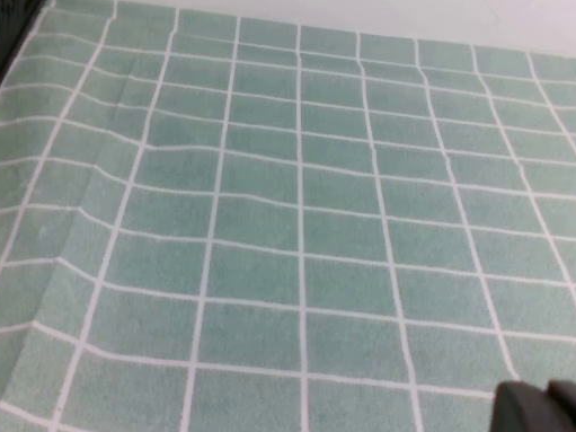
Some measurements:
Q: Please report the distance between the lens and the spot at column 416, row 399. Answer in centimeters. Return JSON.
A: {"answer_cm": 28.3}
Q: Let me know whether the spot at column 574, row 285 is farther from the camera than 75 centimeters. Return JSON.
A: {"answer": false}
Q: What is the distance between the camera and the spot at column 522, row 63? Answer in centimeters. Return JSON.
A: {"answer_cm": 53.5}
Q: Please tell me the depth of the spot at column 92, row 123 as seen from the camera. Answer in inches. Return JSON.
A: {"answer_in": 15.3}
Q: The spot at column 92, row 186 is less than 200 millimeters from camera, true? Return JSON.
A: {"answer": false}
